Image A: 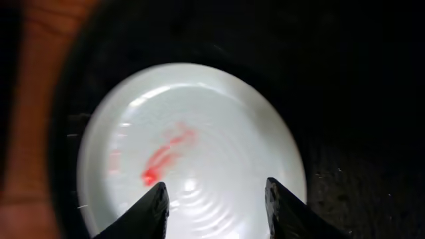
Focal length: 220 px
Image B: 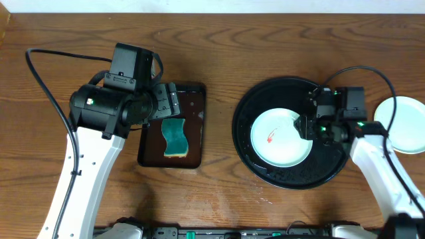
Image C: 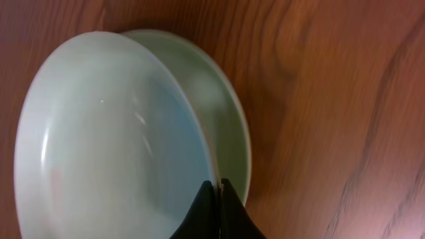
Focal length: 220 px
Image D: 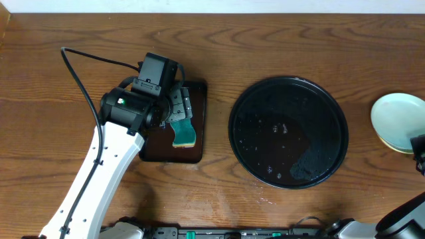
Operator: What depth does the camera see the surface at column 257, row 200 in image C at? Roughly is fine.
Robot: I'd estimate 15 centimetres.
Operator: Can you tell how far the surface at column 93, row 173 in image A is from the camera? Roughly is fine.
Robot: Looks like 20 centimetres.
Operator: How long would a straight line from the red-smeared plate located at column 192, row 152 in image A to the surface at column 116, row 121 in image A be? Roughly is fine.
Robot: Somewhere around 8 centimetres.
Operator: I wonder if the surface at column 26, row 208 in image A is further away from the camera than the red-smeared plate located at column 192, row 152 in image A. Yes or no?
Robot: Yes
